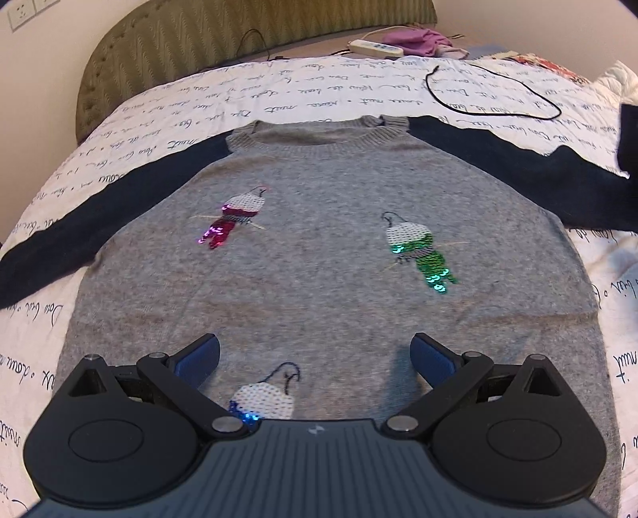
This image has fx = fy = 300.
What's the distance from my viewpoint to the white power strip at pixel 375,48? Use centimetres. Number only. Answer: 70.4
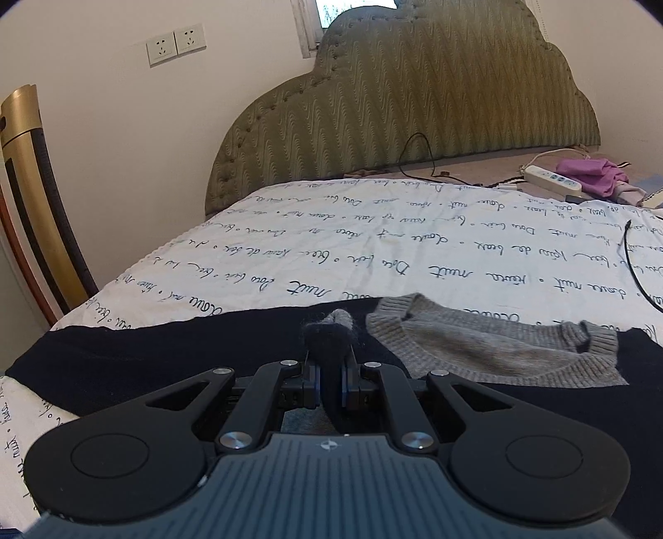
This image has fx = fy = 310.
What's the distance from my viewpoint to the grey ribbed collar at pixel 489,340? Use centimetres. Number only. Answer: 19.1
